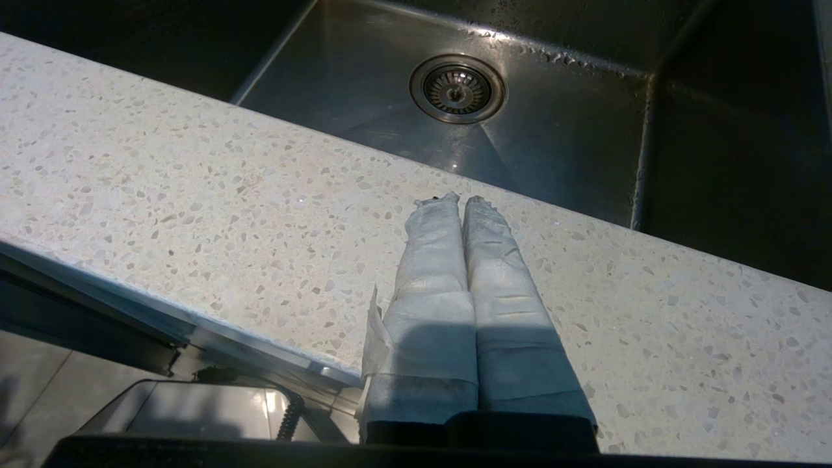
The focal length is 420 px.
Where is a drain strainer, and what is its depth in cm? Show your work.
Location: (457, 93)
Endpoints: (410, 89), (503, 89)
Apparent size = 503 - 410 = 93 px
Real size ≈ 11.7 cm
Distance = focal length * real size / apparent size = 420 * 11.7 / 93 = 52.8 cm
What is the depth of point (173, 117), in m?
0.204
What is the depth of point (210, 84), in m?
0.460
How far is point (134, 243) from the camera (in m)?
0.174
